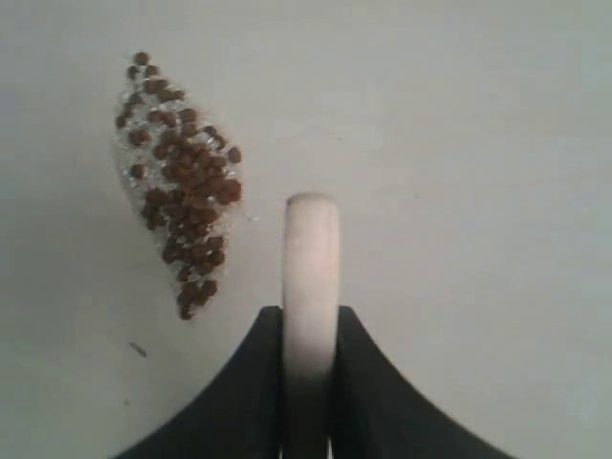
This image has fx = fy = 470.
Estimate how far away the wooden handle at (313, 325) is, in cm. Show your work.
Actual size ≈ 1.1 cm
Endpoints: (282, 325), (337, 326)
Size in pixels = sqrt((337 - 282)^2 + (326 - 325)^2) = 55 px
Distance from the camera = focal length * actual size / size in pixels = 470 * 1.1 / 55 = 9.4 cm
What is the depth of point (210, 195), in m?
0.243
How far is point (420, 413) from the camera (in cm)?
7.3
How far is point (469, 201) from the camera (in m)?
0.193
